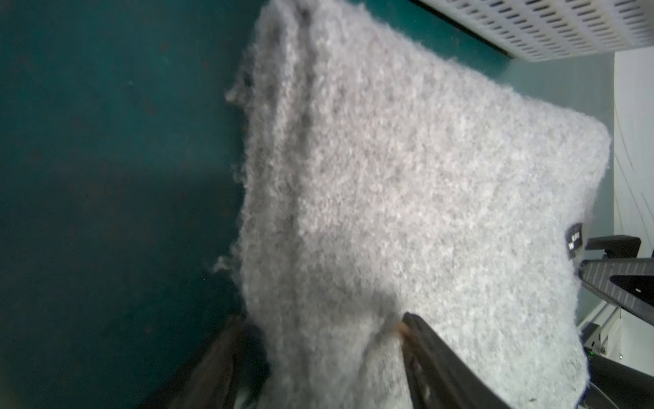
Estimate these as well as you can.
1. Estimate the gripper-frame move that brings the fingertips to the grey cloth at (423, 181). Give it in millimeters. Answer in JSON. Positive means right and down and forward.
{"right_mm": 40, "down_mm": -53, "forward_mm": 23}
